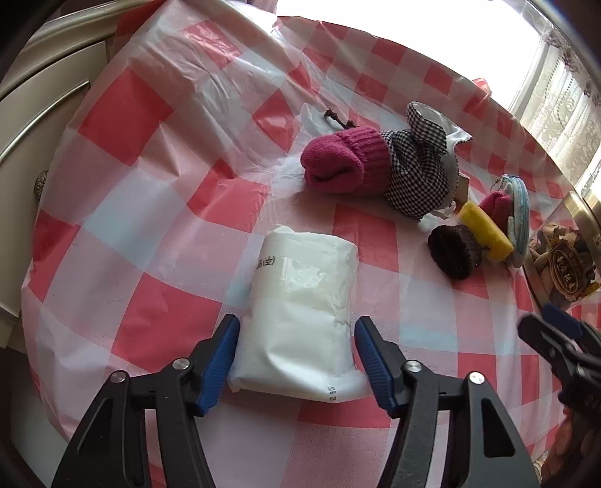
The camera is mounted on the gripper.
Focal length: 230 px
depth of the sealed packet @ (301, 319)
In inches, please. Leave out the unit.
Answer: 3.8
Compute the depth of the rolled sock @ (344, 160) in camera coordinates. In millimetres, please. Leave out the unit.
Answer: 155
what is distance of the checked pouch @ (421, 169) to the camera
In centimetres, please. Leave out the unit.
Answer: 16.6
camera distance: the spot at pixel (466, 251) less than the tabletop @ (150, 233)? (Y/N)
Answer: N
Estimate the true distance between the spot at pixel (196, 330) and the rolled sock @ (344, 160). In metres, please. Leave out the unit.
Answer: 0.149
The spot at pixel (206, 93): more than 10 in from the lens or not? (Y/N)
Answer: N
